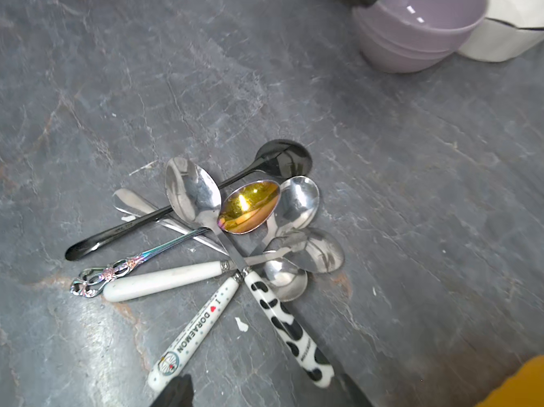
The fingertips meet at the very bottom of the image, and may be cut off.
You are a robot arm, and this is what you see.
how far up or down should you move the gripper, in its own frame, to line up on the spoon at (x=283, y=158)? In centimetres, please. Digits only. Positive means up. 3.5
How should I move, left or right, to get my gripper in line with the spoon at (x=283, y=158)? right
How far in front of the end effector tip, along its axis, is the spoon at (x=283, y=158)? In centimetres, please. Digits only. 18.0
